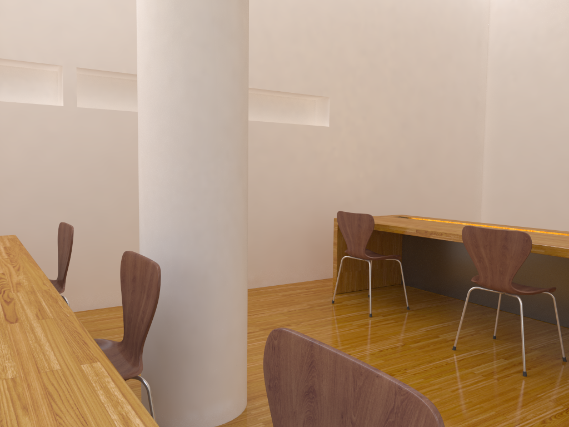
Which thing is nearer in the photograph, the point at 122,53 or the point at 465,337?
the point at 465,337

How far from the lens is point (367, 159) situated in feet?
15.4

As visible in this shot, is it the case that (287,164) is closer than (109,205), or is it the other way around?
(109,205)

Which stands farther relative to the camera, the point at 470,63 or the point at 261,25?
the point at 470,63

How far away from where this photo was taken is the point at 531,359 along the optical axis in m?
2.58

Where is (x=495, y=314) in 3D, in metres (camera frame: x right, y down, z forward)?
(1.47, 0.70, 3.42)

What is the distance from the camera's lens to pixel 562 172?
490 cm

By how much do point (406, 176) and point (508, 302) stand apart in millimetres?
1854

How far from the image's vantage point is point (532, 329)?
3077 millimetres

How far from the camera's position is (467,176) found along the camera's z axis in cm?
550

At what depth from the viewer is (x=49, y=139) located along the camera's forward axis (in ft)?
10.5

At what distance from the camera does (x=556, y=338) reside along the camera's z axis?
2912mm

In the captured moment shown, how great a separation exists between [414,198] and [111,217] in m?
3.03

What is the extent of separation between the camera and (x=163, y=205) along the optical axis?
1.78m

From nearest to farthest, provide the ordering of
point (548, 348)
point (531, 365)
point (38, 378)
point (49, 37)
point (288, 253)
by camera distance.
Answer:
point (38, 378)
point (531, 365)
point (548, 348)
point (49, 37)
point (288, 253)

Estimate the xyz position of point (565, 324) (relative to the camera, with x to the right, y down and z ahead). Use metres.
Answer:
(1.79, 0.70, 3.13)

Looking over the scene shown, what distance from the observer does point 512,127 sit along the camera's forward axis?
532 cm

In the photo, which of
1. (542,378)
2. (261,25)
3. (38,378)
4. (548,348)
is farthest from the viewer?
(261,25)

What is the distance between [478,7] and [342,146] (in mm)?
2453

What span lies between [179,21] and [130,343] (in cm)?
109

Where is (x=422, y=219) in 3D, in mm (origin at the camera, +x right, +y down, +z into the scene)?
(1103, 51, 3954)

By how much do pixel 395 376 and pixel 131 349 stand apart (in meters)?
1.34

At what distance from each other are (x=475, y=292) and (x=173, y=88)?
2.86 meters
